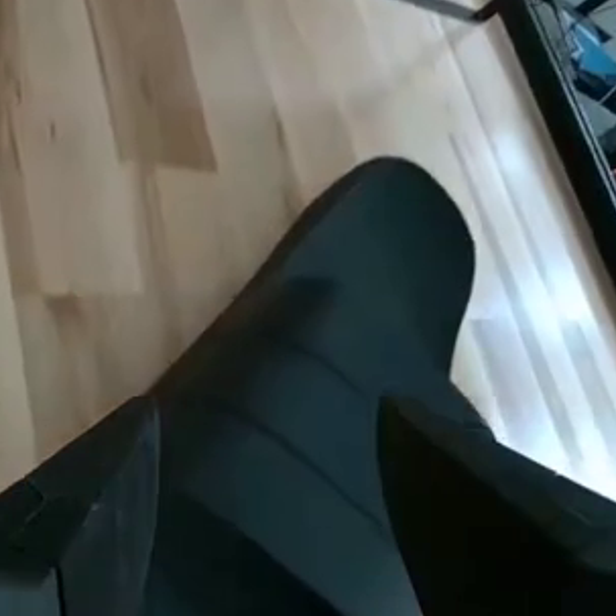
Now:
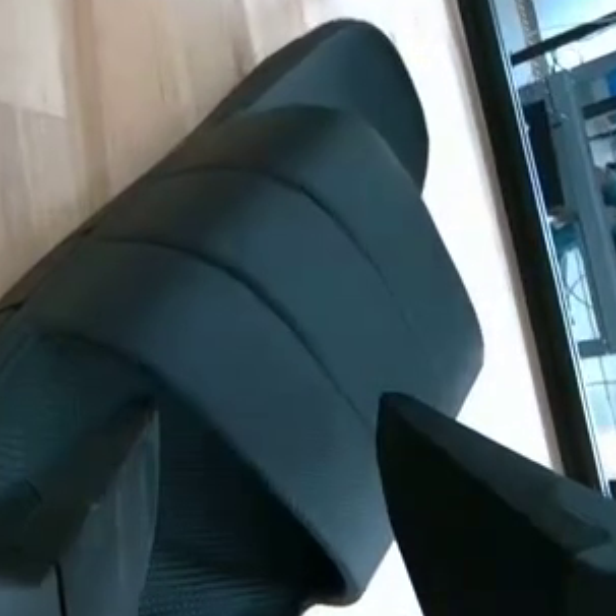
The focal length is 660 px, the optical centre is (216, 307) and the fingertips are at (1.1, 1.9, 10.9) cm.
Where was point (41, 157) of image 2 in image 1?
[128, 329]
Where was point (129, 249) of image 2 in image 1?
[182, 403]
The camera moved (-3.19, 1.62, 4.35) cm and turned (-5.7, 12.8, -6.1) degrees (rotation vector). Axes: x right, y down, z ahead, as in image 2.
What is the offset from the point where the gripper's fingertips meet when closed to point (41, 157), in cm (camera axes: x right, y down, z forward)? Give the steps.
Same point in image 1: (128, 329)
Lens distortion: small
Corrected for the turn = (128, 329) rotated by (5.7, -12.8, 6.1) degrees = (-28, 244)
Shift in y = 244 − 157 = 87 px
Pixels from centre = 244 − 307 = -63 px
Depth = (focal length × move down − pixels from centre × move ahead) / shift = (660 × 1.62 − (-63) × 4.35) / 87 = (1069.2 − (-274.05)) / 87 = 1343.25 / 87 = 15.4 cm
Right of the camera = (x − centre x) × depth / focal length = (41 − 216) × 15.4 / 660 = -4.1 cm
Down from the camera = (y − centre y) × depth / focal length = (157 − 307) × 15.4 / 660 = -3.5 cm
From the fingertips = (right, down, depth) − fingertips = (-4.1, -3.5, 15.4) − (1.1, 1.9, 10.9) = (-5.2, -5.4, 4.5) cm
Between the fingers? no
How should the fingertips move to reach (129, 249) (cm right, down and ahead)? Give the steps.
Same point in image 1: (182, 403)
Lens distortion: small
Corrected for the turn = (182, 403) rotated by (5.7, -12.8, 6.1) degrees = (24, 327)
Shift in x = 24 − 129 = -105 px
Pixels from centre = 24 − 216 = -192 px
Depth = (focal length × move right − pixels from centre × move ahead) / shift = (660 × (-3.19) − (-192) × 4.35) / (-105) = (-2105.4 − (-835.2)) / (-105) = -1270.2 / (-105) = 12.1 cm
Right of the camera = (x − centre x) × depth / focal length = (129 − 216) × 12.1 / 660 = -1.6 cm
Down from the camera = (y − centre y) × depth / focal length = (249 − 307) × 12.1 / 660 = -1.1 cm
From the fingertips = (right, down, depth) − fingertips = (-1.6, -1.1, 12.1) − (1.1, 1.9, 10.9) = (-2.7, -3.0, 1.2) cm
Between the fingers? no
